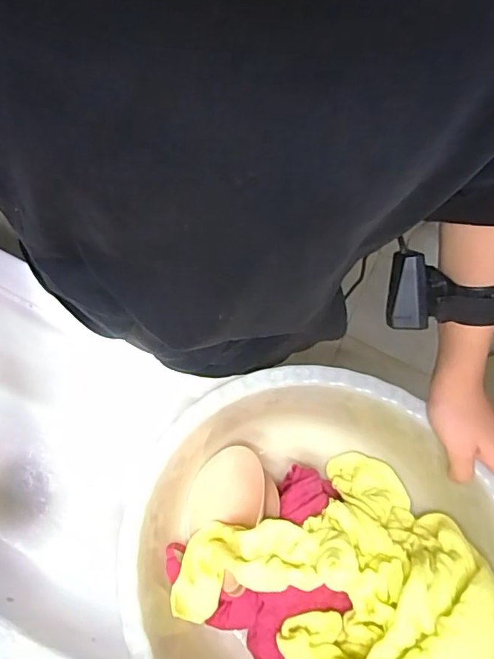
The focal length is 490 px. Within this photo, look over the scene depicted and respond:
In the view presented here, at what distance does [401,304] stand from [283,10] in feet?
1.160

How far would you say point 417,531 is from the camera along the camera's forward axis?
57.4 centimetres

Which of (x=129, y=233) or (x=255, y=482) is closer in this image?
(x=129, y=233)

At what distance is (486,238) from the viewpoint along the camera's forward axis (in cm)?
41.1

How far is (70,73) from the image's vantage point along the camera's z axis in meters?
0.187

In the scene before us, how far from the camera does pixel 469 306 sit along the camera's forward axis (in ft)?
1.446

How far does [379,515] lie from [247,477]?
0.135 meters

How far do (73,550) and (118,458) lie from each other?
0.131 metres

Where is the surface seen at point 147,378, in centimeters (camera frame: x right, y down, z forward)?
(-13.6, 6.0, 63.3)

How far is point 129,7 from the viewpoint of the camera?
6.37 inches

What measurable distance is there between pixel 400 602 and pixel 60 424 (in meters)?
0.443

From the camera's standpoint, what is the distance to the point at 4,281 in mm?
574

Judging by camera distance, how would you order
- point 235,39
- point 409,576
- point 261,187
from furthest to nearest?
point 409,576 > point 261,187 > point 235,39

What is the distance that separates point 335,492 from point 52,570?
385mm

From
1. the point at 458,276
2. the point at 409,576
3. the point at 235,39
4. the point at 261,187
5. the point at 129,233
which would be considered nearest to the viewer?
the point at 235,39

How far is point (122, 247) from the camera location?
0.304 metres

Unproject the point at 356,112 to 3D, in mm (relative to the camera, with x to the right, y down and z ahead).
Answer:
(40, -85, 191)

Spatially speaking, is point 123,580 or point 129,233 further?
point 123,580

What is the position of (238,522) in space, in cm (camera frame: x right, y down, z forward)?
(-1.8, 20.2, 55.7)

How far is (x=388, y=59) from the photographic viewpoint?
0.565ft

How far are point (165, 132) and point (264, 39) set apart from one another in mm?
59

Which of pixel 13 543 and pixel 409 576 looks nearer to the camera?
pixel 409 576

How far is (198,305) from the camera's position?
339 millimetres
